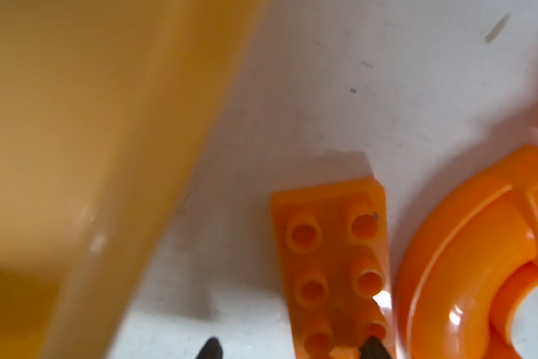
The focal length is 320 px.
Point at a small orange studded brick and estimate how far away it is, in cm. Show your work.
Location: (330, 221)
Edge pixels: (287, 300), (390, 283)
Apparent span = √((390 - 287)² + (300 - 283)²) = 104 px
Physical span ≈ 3.0 cm
Distance = focal length × physical span / apparent span = 320 × 3.0 / 104 = 9.2 cm
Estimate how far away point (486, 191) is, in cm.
9.0
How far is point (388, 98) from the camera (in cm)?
9.2
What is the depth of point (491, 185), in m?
0.091
